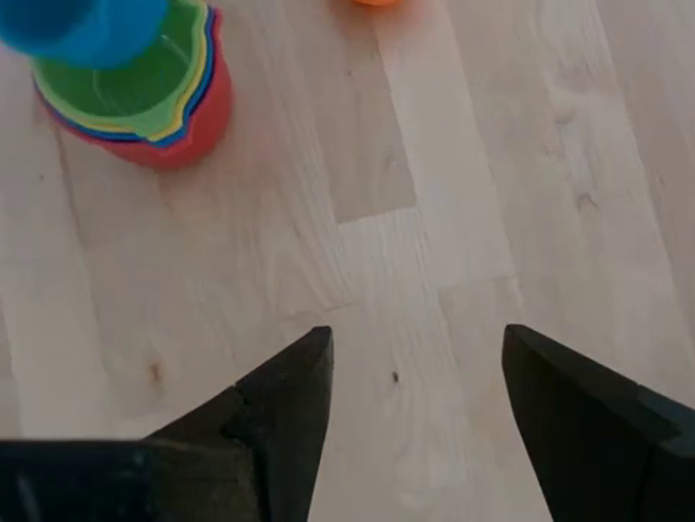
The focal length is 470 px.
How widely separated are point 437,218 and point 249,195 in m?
0.108

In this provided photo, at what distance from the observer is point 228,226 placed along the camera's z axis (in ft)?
0.881

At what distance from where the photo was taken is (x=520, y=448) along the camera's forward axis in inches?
10.20

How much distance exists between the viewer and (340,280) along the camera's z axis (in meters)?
0.267

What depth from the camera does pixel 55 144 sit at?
0.891 ft

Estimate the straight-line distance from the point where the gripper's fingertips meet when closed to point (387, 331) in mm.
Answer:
157

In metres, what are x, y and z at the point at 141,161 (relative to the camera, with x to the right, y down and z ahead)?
(-0.104, -0.050, 0.242)

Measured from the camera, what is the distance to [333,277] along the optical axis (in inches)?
10.50

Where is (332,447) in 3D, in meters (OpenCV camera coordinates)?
(-0.008, 0.102, 0.258)

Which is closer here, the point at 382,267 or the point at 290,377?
the point at 290,377

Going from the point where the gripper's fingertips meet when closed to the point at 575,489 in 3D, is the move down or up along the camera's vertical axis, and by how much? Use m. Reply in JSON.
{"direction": "down", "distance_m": 0.018}

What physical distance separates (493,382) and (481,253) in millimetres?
74

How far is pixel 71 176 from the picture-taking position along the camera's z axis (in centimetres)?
27.0

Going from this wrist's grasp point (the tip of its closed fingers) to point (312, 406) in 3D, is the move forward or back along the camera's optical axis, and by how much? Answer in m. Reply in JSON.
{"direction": "back", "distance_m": 0.024}

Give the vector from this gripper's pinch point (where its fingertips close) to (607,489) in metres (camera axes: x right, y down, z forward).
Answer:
(0.021, 0.014, -0.043)

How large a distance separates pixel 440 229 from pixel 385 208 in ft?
0.112

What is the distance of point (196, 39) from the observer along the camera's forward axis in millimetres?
210

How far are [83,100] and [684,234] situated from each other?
0.327m

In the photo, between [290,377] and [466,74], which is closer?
[290,377]

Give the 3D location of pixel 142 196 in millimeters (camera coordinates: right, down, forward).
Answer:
(-115, -36, 269)

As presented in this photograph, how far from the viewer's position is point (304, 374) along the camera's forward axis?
0.079 meters

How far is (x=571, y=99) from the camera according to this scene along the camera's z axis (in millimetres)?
280

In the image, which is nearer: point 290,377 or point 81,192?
point 290,377

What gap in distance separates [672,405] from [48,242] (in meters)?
0.293

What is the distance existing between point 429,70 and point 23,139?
0.235 meters
